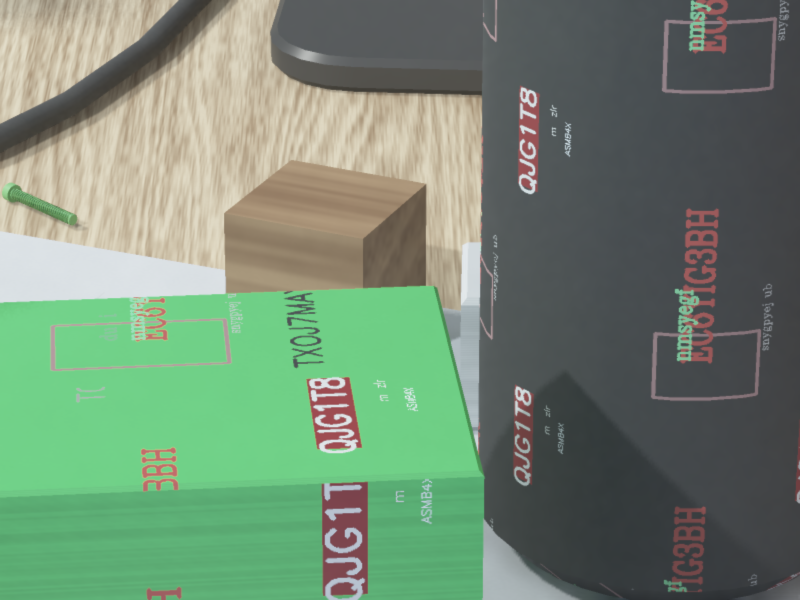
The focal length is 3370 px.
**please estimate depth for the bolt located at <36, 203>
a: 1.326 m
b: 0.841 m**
b

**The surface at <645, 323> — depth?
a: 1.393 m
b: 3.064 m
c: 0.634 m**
c

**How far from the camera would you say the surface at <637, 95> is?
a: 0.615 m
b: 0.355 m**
a

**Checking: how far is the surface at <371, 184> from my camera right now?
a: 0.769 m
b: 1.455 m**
a

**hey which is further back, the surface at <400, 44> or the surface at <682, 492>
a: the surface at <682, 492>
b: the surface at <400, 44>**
b

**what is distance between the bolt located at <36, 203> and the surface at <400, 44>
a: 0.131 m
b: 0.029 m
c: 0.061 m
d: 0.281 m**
a

